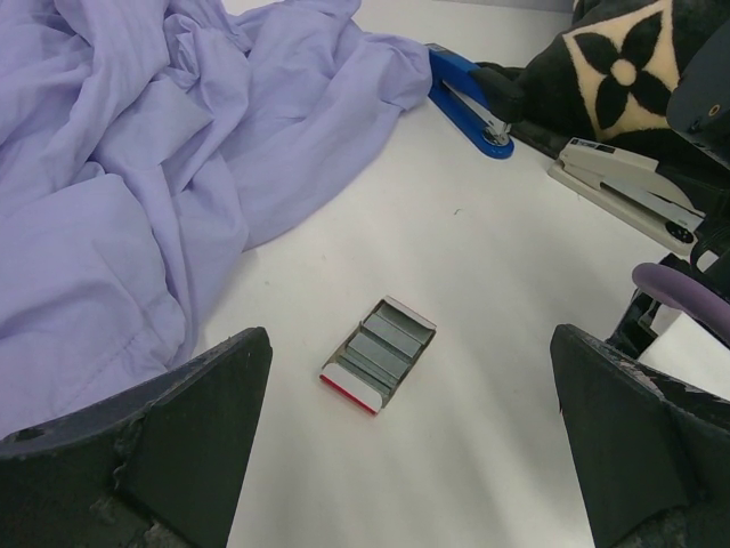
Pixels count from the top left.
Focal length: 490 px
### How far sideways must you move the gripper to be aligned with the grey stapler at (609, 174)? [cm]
17.9 cm right

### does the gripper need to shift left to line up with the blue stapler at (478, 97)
no

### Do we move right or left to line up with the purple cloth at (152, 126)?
left

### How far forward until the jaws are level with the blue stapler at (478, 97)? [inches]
13.4 in

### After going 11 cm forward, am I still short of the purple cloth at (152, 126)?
yes

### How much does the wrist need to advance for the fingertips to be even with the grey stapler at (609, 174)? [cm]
27.5 cm

